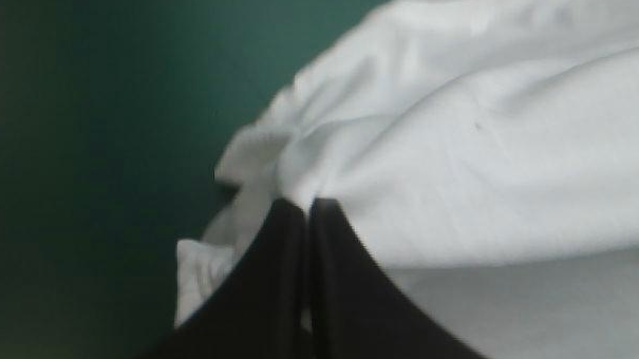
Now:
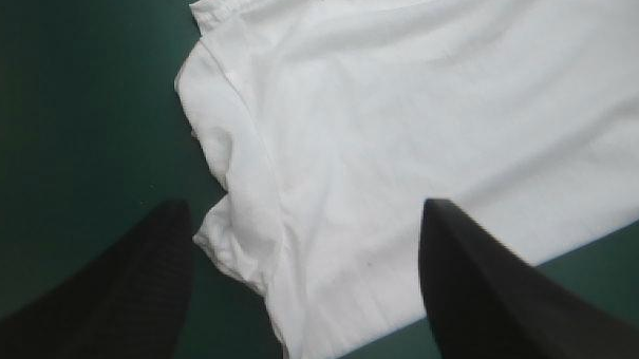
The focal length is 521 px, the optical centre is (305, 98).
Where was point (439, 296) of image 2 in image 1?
on the gripper
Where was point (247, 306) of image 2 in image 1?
out of view
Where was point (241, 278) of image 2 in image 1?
out of view
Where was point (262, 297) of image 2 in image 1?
out of view
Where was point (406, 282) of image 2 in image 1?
out of view
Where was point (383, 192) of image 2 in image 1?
hidden
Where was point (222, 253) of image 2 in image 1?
out of view
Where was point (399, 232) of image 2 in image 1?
out of view
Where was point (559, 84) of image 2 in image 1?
out of view
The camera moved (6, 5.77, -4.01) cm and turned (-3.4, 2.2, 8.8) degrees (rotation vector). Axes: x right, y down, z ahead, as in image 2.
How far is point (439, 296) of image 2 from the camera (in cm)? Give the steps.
Match in image 1: it moves with the camera, so can't triangulate
Depth by eye ≈ 10.5 cm
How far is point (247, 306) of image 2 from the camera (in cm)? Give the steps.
Match in image 1: out of view, so can't triangulate
Depth by eye ≈ 36.3 cm
